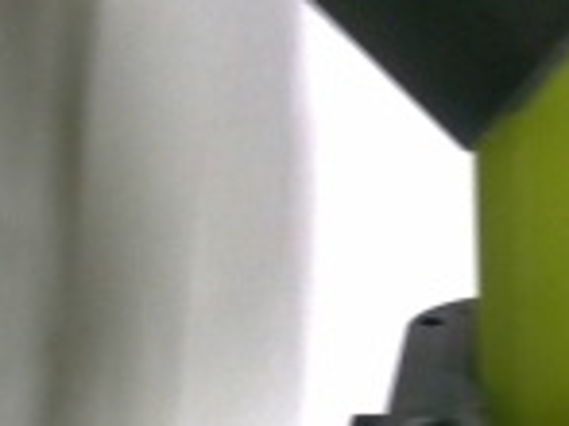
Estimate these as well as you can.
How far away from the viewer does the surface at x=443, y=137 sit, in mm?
311 millimeters
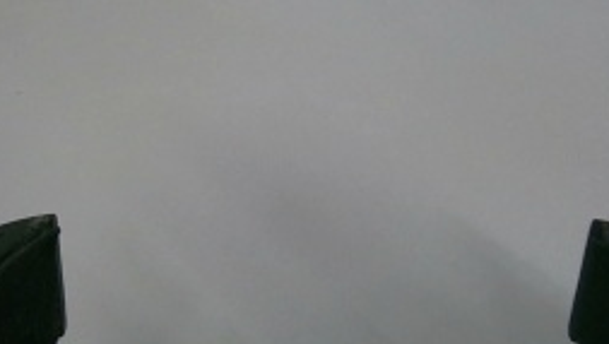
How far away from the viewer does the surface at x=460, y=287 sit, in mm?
140 millimeters
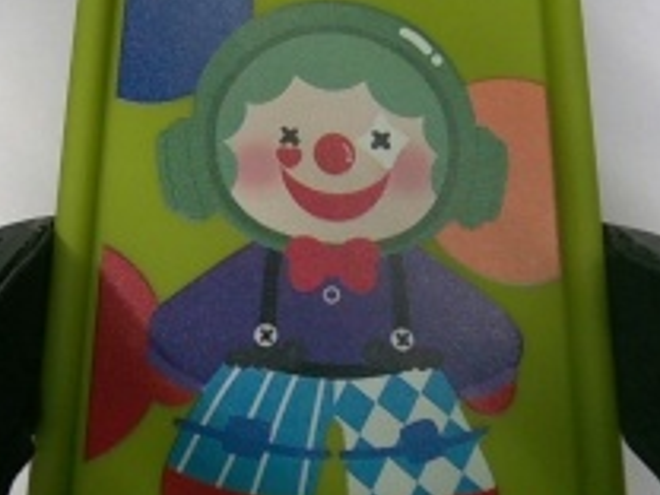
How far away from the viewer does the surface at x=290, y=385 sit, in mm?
80 millimeters
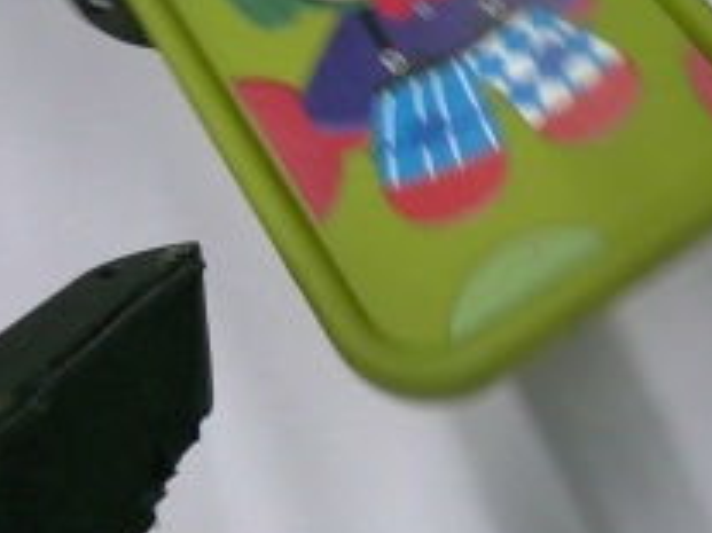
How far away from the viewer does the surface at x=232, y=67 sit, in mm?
117 millimeters
